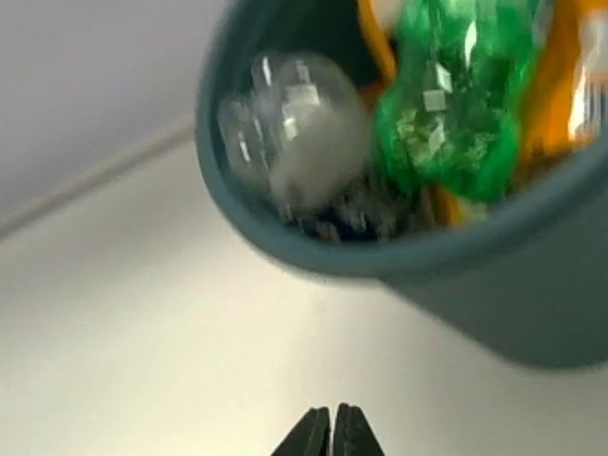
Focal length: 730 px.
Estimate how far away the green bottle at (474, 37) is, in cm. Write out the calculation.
Real size ≈ 5.7 cm
Edge pixels: (400, 19), (538, 54)
Size in pixels = √((538 − 400)² + (54 − 19)²) = 142 px
Depth = focal length × real size ÷ size in pixels = 730 × 5.7 ÷ 142 = 29.3 cm
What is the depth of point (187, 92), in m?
0.742
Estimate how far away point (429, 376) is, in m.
0.512
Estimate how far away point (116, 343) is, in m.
0.689
